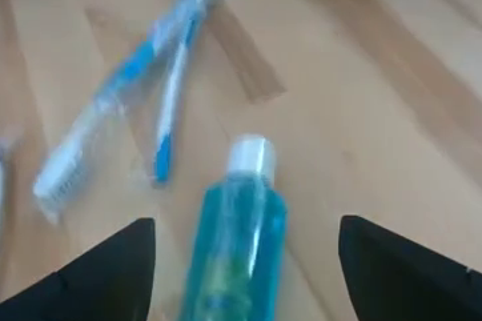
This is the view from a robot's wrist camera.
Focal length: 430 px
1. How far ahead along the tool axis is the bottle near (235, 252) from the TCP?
4.8 centimeters
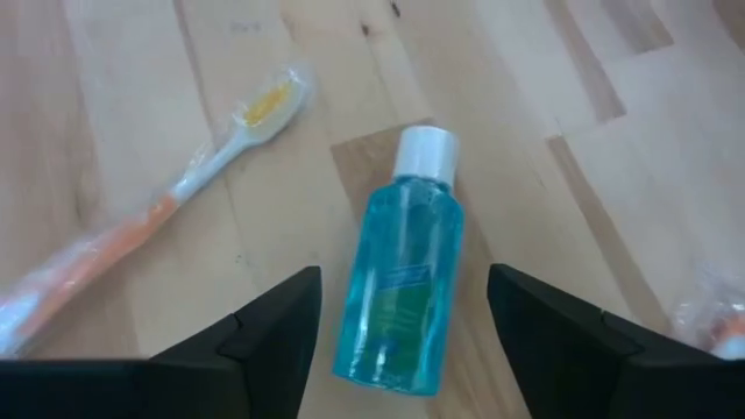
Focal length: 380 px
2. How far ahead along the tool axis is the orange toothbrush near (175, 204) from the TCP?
3.4 centimeters
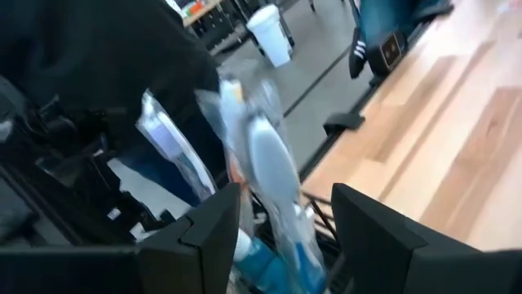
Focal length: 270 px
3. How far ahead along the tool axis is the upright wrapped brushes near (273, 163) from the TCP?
4.8 centimeters
